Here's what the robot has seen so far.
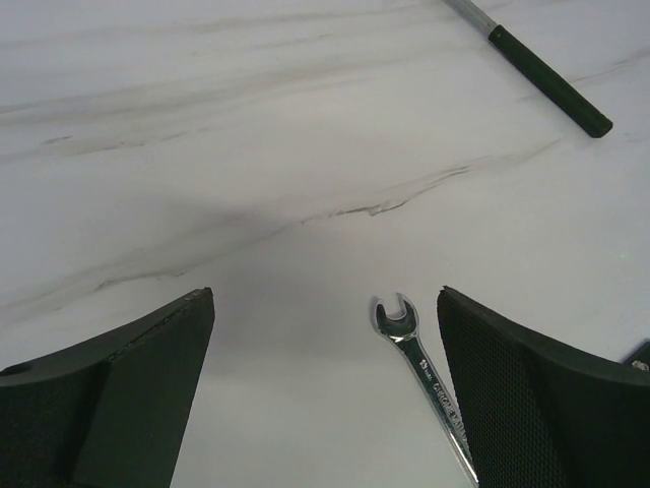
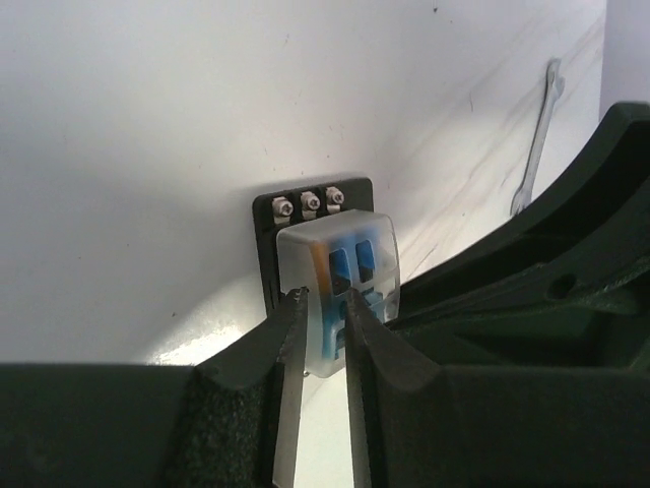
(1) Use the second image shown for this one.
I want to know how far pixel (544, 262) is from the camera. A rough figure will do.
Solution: 15 cm.
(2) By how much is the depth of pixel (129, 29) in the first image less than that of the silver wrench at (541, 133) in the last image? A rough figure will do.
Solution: 7 cm.
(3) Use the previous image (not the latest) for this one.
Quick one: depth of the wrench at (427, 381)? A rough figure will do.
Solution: 24 cm.
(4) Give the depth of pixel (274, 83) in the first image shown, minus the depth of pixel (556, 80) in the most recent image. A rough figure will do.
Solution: -7 cm.
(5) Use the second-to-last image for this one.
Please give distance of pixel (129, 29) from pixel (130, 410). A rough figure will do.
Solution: 31 cm.
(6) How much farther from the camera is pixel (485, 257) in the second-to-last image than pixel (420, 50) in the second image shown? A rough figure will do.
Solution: 5 cm.
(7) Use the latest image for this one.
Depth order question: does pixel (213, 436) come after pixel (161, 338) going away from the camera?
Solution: Nope.
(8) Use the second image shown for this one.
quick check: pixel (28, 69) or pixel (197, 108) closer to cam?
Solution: Pixel (28, 69).
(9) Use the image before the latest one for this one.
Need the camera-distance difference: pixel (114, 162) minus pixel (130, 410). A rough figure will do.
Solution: 17 cm.
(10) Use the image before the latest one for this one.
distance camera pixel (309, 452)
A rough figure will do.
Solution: 21 cm.
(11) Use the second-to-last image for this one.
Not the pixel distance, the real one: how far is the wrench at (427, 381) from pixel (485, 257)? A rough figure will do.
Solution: 10 cm.
